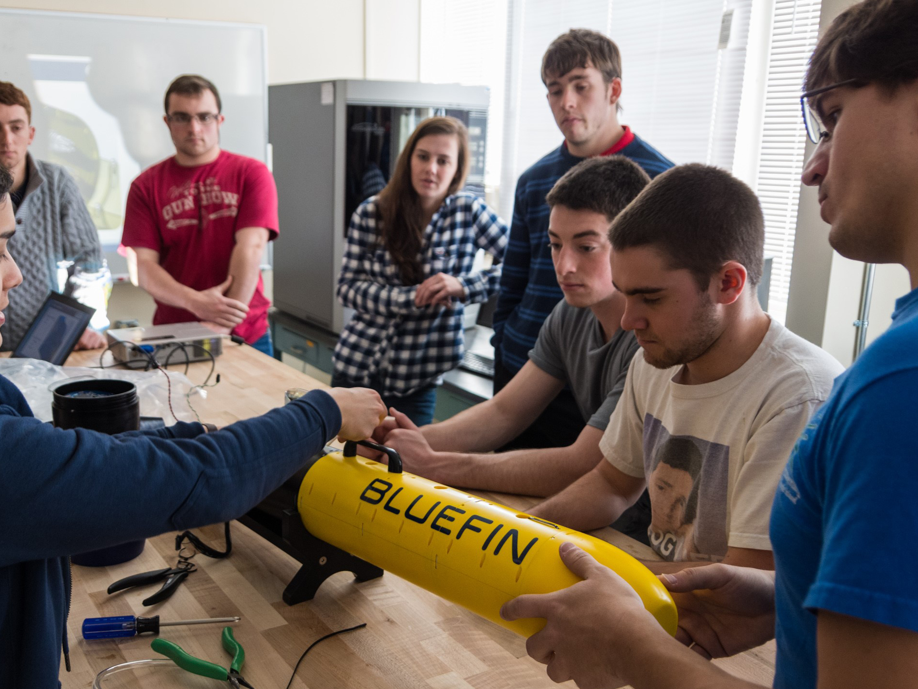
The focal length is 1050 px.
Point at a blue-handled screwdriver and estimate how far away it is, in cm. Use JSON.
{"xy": [136, 626], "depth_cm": 129.8}
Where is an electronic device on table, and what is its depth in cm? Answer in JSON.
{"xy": [165, 343], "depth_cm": 244.3}
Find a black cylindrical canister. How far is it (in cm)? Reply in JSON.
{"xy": [108, 420], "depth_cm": 144.8}
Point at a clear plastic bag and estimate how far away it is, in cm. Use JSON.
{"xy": [51, 375], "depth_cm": 214.4}
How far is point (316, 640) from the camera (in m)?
1.295
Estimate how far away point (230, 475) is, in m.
1.091
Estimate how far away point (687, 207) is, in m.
1.433
